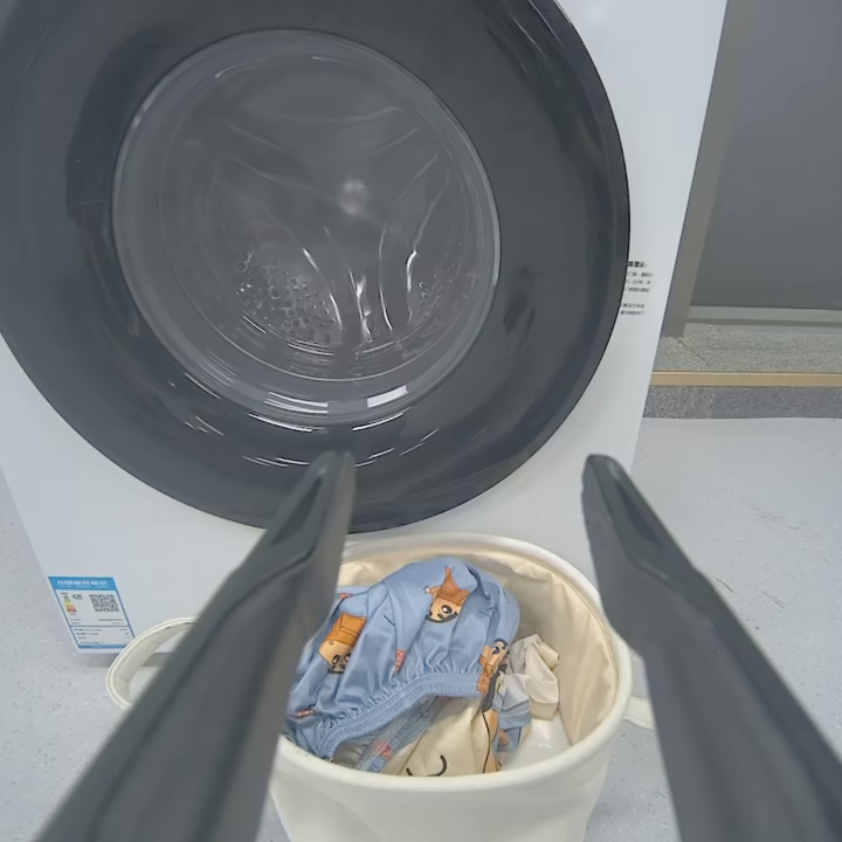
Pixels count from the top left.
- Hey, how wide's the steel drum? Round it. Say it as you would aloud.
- thirty-one centimetres
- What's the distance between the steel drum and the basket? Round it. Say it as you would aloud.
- forty-three centimetres
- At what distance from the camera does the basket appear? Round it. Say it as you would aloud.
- forty-nine centimetres
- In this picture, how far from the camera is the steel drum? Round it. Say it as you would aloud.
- fifty-one centimetres
